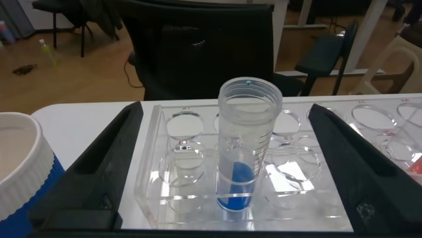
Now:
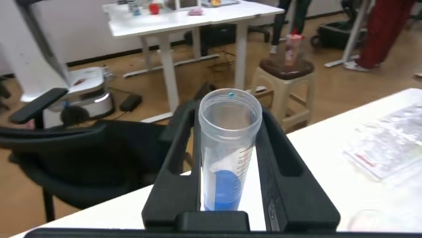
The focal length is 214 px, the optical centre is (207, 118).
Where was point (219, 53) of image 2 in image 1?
[328, 24]
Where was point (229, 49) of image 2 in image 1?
[341, 21]
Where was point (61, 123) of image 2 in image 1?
hidden
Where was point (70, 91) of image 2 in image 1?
hidden
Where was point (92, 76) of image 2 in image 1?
hidden
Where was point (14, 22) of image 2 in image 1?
out of view
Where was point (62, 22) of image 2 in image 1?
out of view
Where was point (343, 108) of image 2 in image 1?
out of view
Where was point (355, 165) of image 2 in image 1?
out of view
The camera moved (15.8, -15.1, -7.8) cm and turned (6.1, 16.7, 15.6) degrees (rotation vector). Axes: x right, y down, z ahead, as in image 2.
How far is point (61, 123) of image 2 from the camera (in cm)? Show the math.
In image 1: hidden, so can't triangulate
Depth ≈ 166.4 cm
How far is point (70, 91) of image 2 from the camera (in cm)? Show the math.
In image 1: hidden, so can't triangulate
Depth ≈ 157.0 cm
